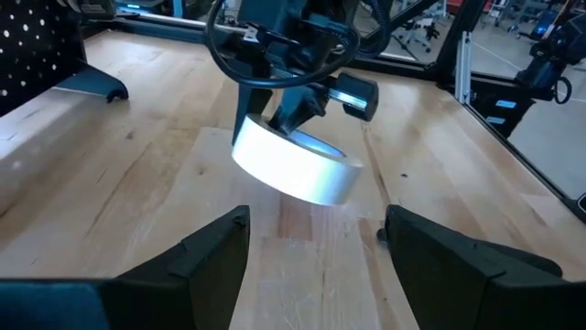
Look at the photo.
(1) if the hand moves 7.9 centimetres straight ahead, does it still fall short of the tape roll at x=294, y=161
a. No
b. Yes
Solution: b
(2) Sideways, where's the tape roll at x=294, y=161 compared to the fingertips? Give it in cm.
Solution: 1.1 centimetres left
